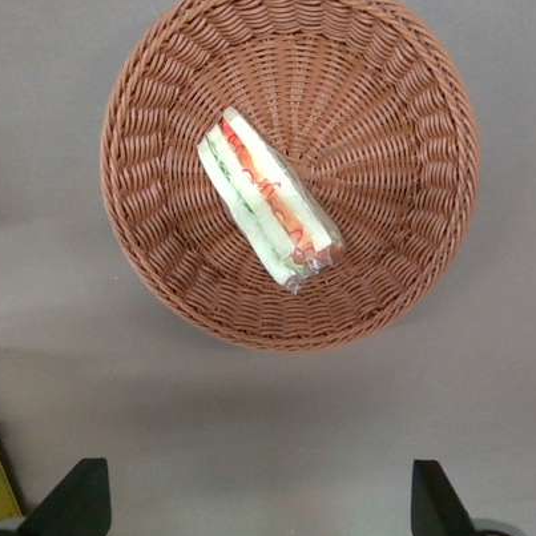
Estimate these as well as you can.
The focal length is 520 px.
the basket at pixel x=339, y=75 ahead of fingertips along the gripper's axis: 11 inches
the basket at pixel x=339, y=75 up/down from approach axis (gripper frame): up 7 inches
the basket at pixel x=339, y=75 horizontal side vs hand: right
